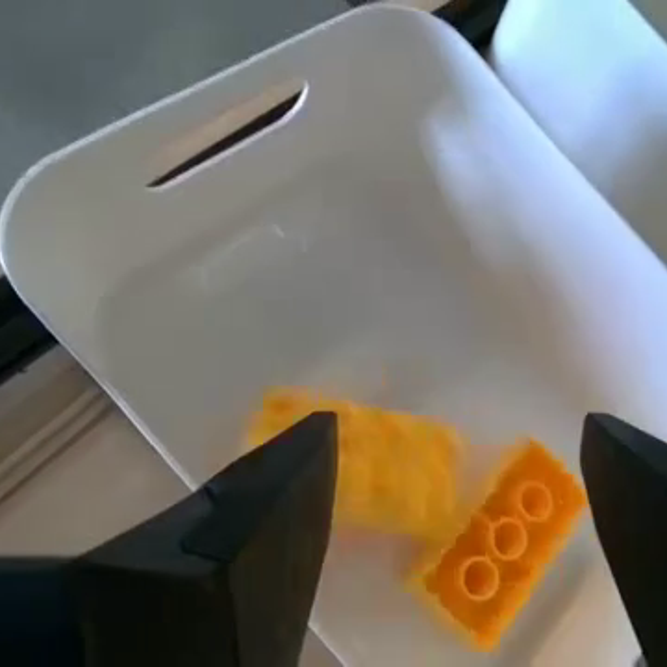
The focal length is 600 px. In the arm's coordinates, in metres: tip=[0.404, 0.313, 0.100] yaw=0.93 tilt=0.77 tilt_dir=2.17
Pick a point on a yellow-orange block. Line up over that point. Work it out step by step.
Yellow-orange block: pixel (397, 447)
Where the gripper would land: (369, 496)
Error right in the picture ≈ 0.009 m
Error up in the picture ≈ 0.015 m
Picture right, in the arm's axes = (cos(yaw), sin(yaw)) = (cos(0.93), sin(0.93)) = (0.598, 0.802)
Picture up, in the arm's axes = (-sin(yaw), cos(yaw)) = (-0.802, 0.598)
Move = error right * picture right + error up * picture up = 0.009 * (0.598, 0.802) + 0.015 * (-0.802, 0.598) = (-0.007, 0.016) m
Goal = tip + move = (0.404, 0.313) + (-0.007, 0.016) = (0.397, 0.329) m
Distance to move = sqrt((-0.007)^2 + 0.016^2) = 0.017 m
Lined up already (within 0.02 m)? 0.017 < 0.02, so yes
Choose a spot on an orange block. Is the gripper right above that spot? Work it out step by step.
Orange block: pixel (478, 577)
Where the gripper would land: (369, 496)
Error right in the picture ≈ 0.037 m
Error up in the picture ≈ -0.023 m
Picture right, in the arm's axes = (cos(yaw), sin(yaw)) = (cos(0.93), sin(0.93)) = (0.598, 0.802)
Picture up, in the arm's axes = (-sin(yaw), cos(yaw)) = (-0.802, 0.598)
Move = error right * picture right + error up * picture up = 0.037 * (0.598, 0.802) + (-0.023) * (-0.802, 0.598) = (0.041, 0.016) m
Goal = tip + move = (0.404, 0.313) + (0.041, 0.016) = (0.445, 0.329) m
Distance to move = sqrt(0.041^2 + 0.016^2) = 0.044 m
Lined up (within 0.02 m)? 0.044 >= 0.02, so no
